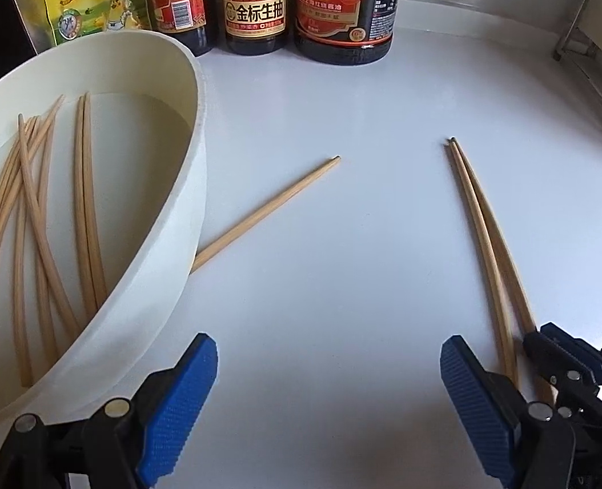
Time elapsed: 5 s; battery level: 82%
Prompt: Check if the single chopstick @ <273, 207> is closer to camera than the white tub @ <199, 161>.
Response: No

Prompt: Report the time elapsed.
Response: 5 s

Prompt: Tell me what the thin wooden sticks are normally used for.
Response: Picking up and eating food

Prompt: Estimate the camera's range to the surface at <518, 168>.
Response: 24.7 centimetres

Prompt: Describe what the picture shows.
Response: A gripper with blue pads is over a white surface with wooden chopsticks on it, beside a large off-white container holding more chopsticks, with dark bottles in the background.

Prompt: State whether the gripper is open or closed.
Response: The gripper is open.

